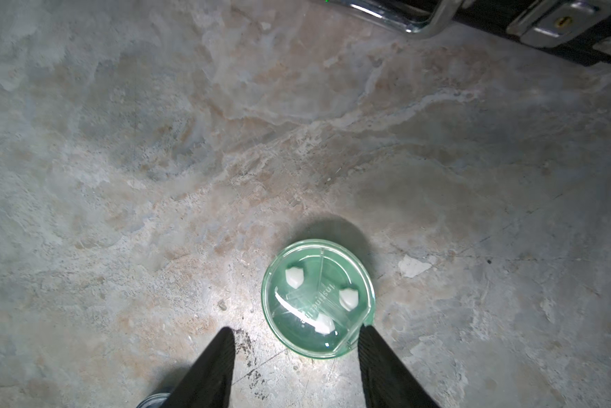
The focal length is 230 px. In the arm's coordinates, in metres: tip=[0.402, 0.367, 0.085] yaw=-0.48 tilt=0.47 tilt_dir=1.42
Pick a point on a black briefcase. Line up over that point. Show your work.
Black briefcase: pixel (529, 22)
Where the gripper would land: (307, 280)
Offset right in the image ≈ 0.117 m
Offset up in the image ≈ 0.140 m
Image right, in the arm's axes = (cos(yaw), sin(yaw)) = (cos(-0.48), sin(-0.48)) = (0.887, -0.462)
Image up, in the arm's axes = (-sin(yaw), cos(yaw)) = (0.462, 0.887)
Move = offset right · image right + offset up · image up = 0.117 · (0.887, -0.462) + 0.140 · (0.462, 0.887) = (0.168, 0.070) m
Goal = tip + move = (0.402, 0.367) + (0.168, 0.070) = (0.570, 0.437) m
Distance to move = √(0.168² + 0.070²) = 0.182 m
Already lined up (within 0.02 m)? 0.182 ≥ 0.02, so no
